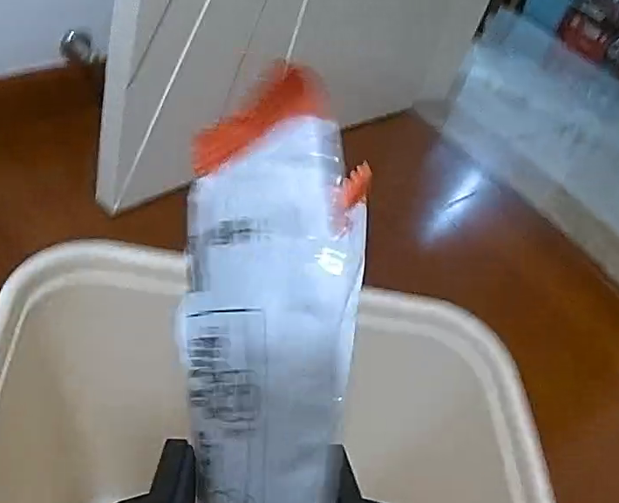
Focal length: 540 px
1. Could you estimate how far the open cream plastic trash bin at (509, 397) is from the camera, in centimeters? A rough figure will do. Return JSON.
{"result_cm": 25}
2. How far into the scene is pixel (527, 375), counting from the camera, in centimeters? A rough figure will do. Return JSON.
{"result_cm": 67}
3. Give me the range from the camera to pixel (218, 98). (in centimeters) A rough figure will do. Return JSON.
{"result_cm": 68}
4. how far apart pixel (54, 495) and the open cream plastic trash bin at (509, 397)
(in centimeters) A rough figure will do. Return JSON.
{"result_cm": 25}
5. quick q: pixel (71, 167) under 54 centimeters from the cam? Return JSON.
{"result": false}
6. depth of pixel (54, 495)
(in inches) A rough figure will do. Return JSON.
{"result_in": 10}
